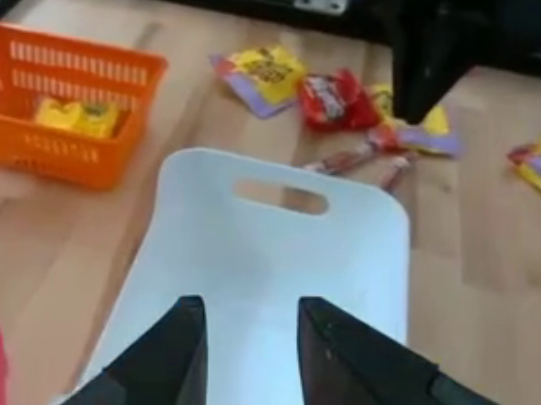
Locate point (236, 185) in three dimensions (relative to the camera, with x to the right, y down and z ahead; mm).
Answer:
(-22, -10, 362)

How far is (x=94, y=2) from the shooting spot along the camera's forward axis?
608mm

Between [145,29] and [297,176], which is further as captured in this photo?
[145,29]

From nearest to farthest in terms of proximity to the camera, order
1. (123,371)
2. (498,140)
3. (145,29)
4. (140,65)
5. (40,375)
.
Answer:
(123,371) → (40,375) → (140,65) → (498,140) → (145,29)

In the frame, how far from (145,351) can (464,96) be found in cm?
55.0

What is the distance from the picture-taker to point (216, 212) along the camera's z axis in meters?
0.365

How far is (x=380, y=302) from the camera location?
0.321m

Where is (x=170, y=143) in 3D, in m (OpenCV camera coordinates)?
(-0.081, -0.047, 0.465)

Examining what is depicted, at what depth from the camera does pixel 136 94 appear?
46.4 cm

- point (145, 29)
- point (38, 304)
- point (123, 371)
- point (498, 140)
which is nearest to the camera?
point (123, 371)

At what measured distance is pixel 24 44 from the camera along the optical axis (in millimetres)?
457

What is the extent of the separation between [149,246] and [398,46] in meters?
0.226

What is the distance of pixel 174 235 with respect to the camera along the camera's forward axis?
35.7cm

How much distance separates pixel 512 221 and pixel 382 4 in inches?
7.40

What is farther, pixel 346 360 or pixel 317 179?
pixel 317 179

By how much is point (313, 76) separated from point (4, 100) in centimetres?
26.6

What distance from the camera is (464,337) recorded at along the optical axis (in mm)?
377

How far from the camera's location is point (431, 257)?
16.62 inches

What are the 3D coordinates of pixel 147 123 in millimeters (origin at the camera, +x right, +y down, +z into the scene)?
(-100, -63, 467)

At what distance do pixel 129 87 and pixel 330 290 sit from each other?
226mm

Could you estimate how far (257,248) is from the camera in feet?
1.244

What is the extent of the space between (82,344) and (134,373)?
10.94 inches

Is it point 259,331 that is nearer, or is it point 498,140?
point 259,331
